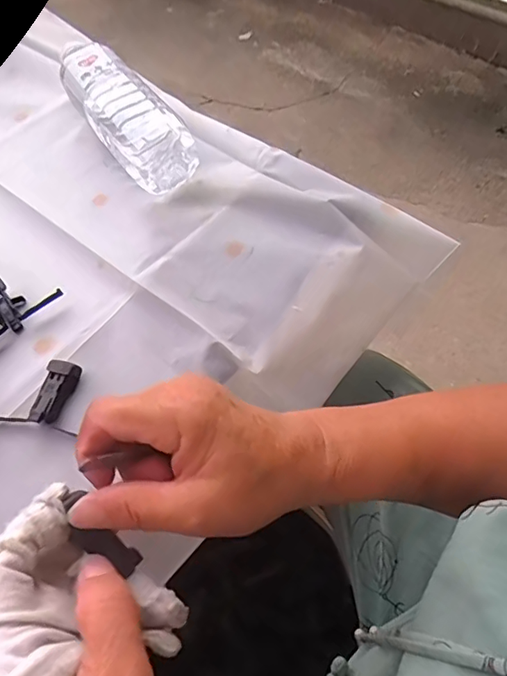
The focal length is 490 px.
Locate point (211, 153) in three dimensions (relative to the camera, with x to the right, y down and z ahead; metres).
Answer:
(-0.040, -0.175, 0.465)

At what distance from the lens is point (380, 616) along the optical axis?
40.5 centimetres

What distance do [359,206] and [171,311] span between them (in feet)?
0.60

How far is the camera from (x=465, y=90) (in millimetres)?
1405

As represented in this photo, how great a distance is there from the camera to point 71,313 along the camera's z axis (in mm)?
387

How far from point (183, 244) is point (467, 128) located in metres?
1.22

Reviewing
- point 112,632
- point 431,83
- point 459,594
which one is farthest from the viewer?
point 431,83

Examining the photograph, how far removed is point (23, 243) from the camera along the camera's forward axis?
42.5cm

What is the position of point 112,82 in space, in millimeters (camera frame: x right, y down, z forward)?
(-127, -229, 442)

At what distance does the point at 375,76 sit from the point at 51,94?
1226 millimetres

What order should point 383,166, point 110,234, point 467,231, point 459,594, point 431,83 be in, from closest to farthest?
1. point 459,594
2. point 110,234
3. point 467,231
4. point 383,166
5. point 431,83

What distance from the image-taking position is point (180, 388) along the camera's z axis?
224 millimetres

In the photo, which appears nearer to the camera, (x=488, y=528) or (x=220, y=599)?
(x=488, y=528)

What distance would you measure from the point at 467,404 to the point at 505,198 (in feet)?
3.56

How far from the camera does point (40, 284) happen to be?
40.2 centimetres

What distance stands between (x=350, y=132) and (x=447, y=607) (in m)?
1.29

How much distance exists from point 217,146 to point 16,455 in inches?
12.65

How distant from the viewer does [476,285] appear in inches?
40.22

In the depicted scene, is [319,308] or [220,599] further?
[220,599]

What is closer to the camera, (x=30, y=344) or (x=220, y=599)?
(x=30, y=344)

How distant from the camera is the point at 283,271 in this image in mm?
396

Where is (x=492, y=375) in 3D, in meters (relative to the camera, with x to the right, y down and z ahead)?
(0.447, 0.071, 0.920)

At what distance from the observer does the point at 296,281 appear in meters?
0.39
